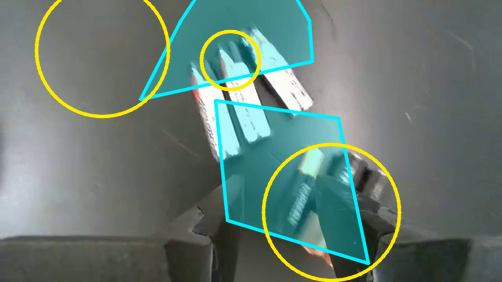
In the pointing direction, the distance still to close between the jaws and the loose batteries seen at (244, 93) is 33 mm.
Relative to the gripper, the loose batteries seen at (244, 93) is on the left.
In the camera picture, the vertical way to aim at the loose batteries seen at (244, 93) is up.
